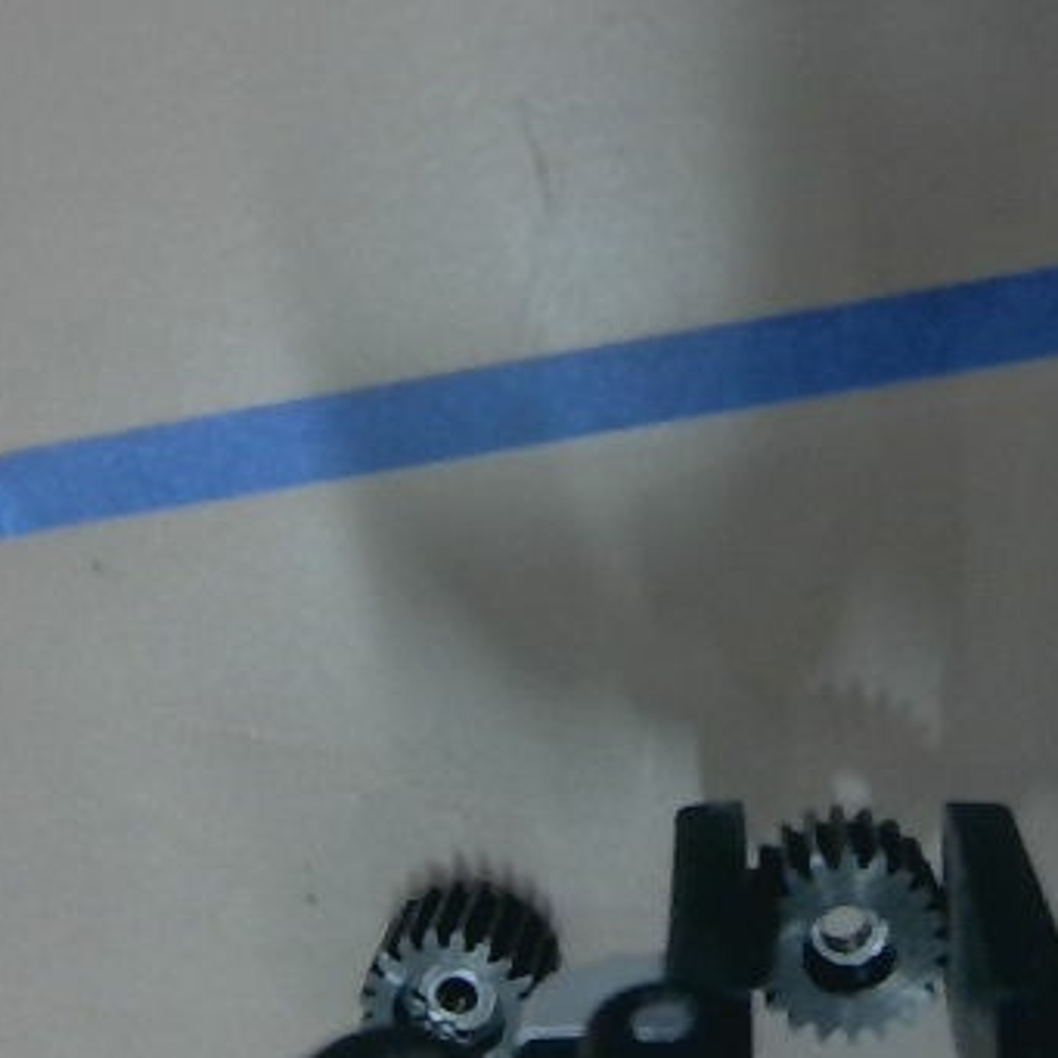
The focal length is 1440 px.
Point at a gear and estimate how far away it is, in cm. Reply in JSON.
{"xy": [857, 954], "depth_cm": 13.4}
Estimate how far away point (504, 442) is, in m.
0.16
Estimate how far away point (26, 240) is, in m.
0.16
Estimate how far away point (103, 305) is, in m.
0.16
